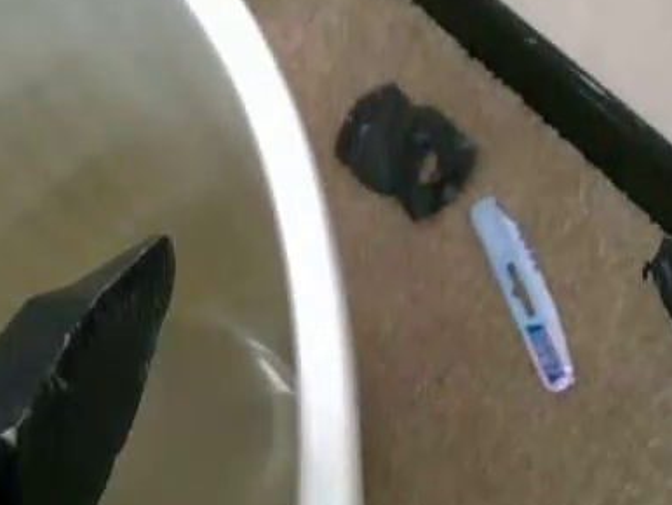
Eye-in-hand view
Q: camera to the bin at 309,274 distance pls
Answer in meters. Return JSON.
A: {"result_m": 0.107}
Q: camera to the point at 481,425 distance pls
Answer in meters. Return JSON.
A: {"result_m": 0.356}
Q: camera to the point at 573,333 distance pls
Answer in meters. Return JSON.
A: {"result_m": 0.358}
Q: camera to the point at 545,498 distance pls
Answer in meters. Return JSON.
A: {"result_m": 0.342}
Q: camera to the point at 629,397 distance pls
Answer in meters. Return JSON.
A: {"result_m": 0.347}
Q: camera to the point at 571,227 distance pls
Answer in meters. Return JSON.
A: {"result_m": 0.373}
